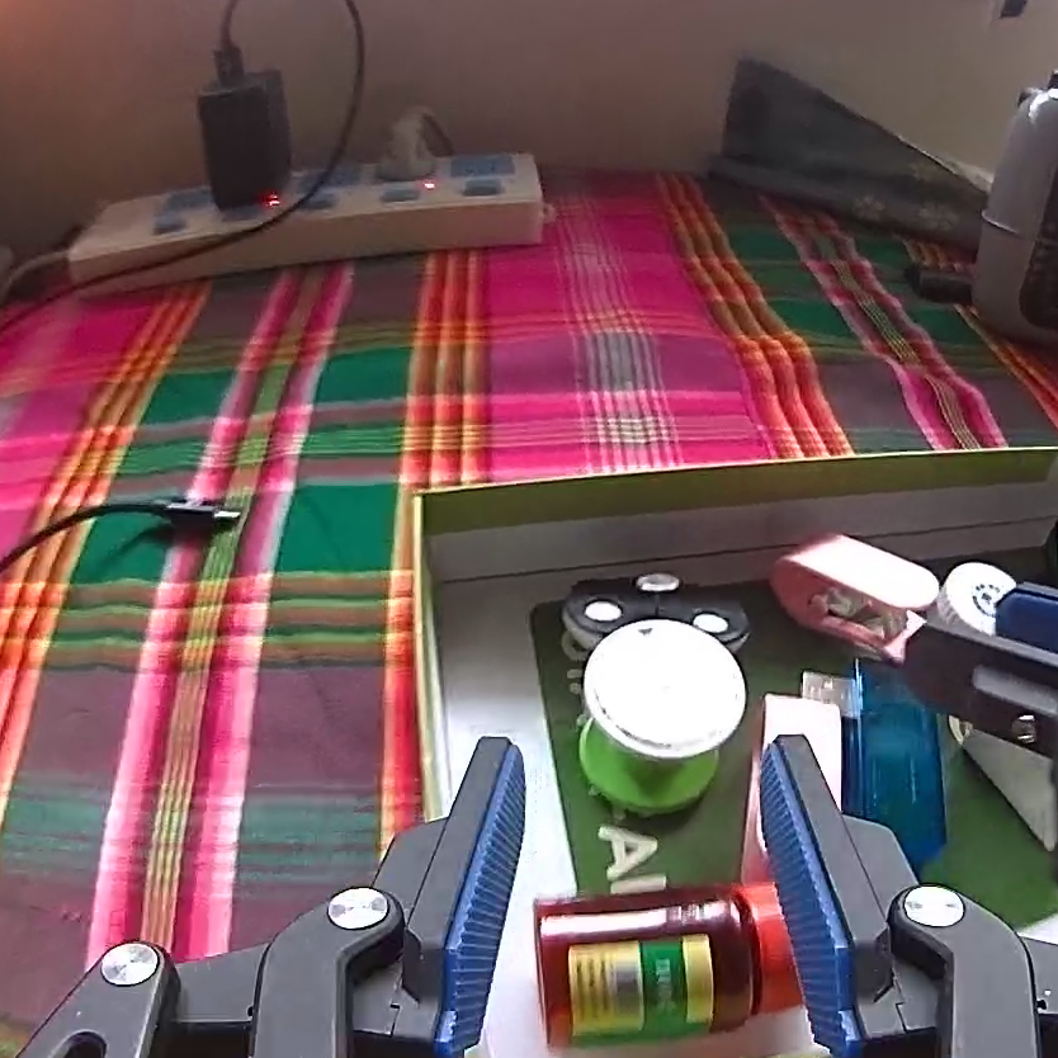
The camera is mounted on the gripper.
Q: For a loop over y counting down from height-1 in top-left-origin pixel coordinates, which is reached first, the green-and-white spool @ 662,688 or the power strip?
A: the green-and-white spool
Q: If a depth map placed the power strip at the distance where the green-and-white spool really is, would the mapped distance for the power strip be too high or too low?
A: too low
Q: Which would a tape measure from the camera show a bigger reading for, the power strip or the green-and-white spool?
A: the power strip
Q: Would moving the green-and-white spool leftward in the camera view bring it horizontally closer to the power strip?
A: yes
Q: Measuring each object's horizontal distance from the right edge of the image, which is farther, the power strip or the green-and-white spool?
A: the power strip
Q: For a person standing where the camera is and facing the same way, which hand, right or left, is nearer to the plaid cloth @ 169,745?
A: left
